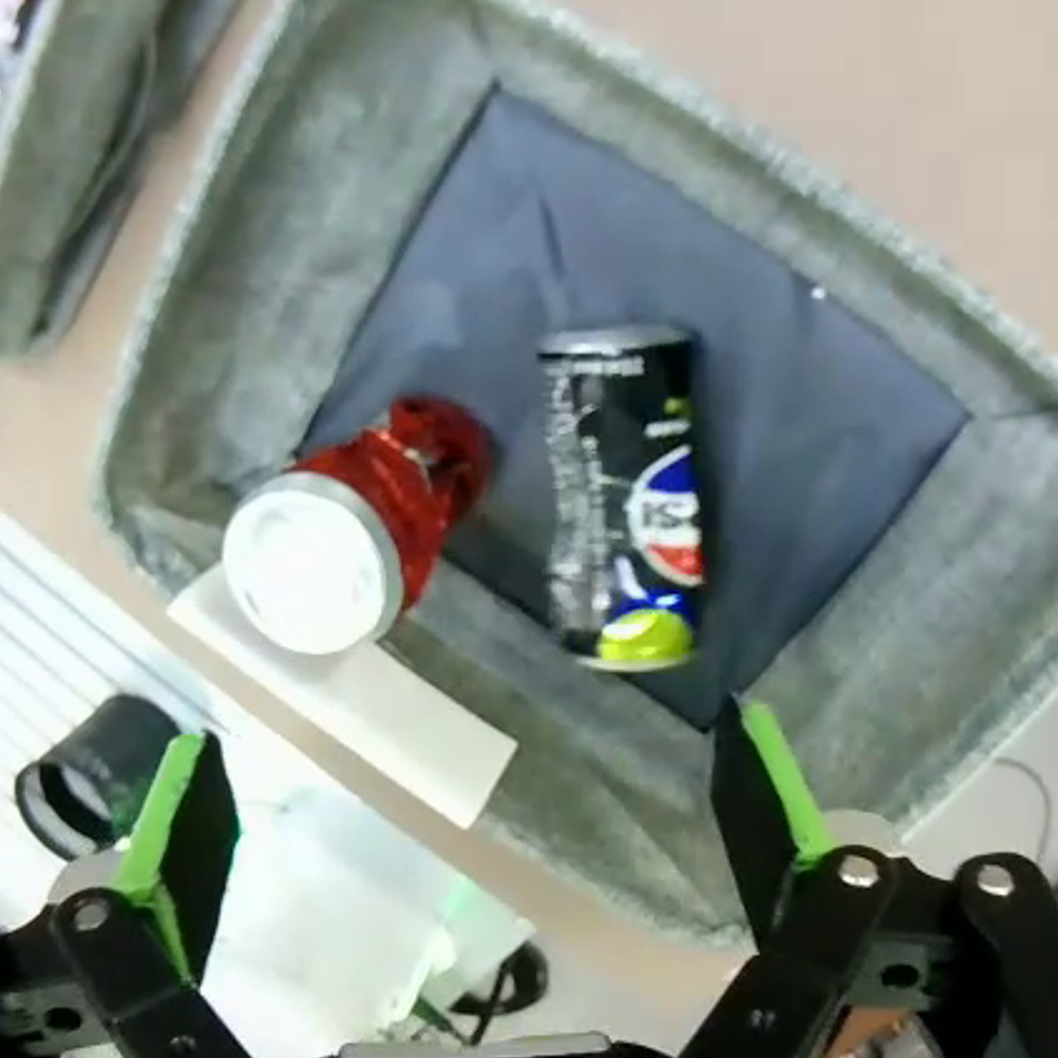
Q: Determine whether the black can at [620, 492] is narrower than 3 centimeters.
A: No
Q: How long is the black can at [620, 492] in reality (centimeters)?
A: 11.4 centimeters
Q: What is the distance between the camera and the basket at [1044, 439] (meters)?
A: 0.258 meters
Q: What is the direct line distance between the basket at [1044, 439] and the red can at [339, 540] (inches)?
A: 9.0 inches
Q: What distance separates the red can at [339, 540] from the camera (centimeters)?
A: 23.0 centimeters
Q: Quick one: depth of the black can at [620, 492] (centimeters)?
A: 28.6 centimeters
